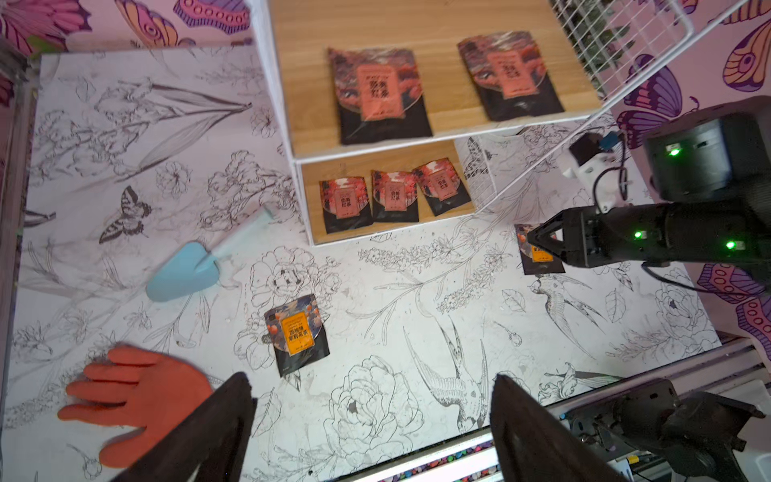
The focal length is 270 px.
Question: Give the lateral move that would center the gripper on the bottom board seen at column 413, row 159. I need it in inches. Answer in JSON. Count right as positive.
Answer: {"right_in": 2.9}

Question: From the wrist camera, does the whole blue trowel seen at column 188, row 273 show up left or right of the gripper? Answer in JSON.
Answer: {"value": "left"}

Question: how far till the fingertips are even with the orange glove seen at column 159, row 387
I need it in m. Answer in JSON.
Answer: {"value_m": 0.170}

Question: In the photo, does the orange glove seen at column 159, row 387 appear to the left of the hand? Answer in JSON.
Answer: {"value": true}

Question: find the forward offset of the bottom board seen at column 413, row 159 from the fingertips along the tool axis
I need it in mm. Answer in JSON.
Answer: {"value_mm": 434}

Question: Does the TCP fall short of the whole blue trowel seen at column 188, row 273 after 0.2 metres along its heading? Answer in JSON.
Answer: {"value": true}

